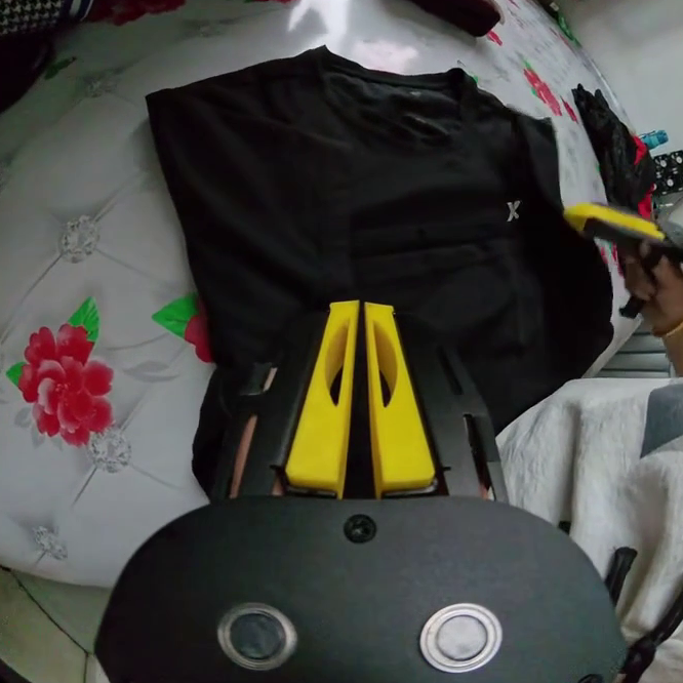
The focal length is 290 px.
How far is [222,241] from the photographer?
19.8cm

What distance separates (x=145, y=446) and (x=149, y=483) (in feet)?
0.103

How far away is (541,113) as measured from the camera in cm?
42.2

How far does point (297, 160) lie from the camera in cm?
22.2

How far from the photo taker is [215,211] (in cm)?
19.5

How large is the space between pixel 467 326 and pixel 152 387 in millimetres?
293

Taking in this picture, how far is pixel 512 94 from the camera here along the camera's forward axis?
0.377 metres

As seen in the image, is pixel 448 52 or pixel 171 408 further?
pixel 448 52

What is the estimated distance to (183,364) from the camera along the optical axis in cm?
20.6

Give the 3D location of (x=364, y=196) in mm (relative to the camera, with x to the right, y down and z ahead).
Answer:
(20, -135, 246)

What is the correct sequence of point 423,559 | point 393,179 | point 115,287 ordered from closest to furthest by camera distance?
1. point 423,559
2. point 115,287
3. point 393,179

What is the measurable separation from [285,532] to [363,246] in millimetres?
236

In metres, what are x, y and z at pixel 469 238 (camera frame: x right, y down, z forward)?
(0.144, -0.115, 0.292)

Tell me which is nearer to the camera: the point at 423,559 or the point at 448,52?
the point at 423,559

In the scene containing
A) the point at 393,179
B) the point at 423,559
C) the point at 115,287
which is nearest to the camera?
the point at 423,559

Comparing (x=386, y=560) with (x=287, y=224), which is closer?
(x=386, y=560)

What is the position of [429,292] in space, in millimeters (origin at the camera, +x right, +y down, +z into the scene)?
(86, -47, 273)

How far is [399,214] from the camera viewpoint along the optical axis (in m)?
0.260

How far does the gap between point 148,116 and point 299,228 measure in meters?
0.191

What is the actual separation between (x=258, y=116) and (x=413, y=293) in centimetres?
22.6

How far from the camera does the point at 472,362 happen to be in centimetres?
29.2

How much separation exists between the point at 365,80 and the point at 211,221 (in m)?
0.260

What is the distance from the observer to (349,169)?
0.790 feet
